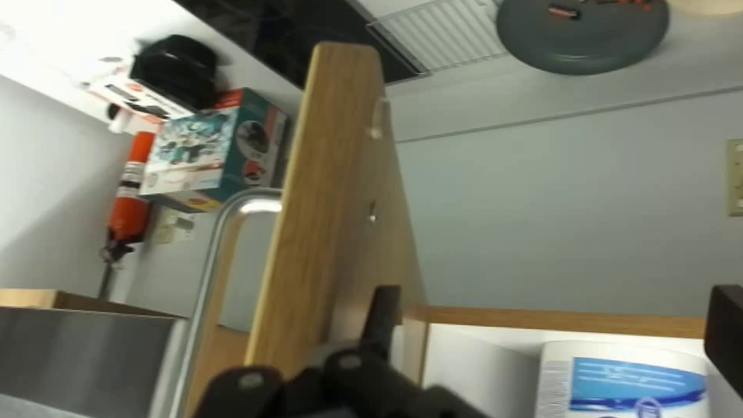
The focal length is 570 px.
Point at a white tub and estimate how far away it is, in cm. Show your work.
Position in the image: (623, 388)
Opposite edges: (537, 386), (707, 388)
Span in the image = √((707 - 537)² + (388 - 386)²) = 170 px
Real span ≈ 13.4 cm
Distance from the camera = focal length · real span / span in the image = 570 · 13.4 / 170 = 44.9 cm
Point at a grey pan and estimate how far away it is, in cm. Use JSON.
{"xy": [584, 41], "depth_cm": 89.7}
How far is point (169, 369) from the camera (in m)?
0.384
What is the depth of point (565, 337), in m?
0.497
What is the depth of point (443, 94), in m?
1.147
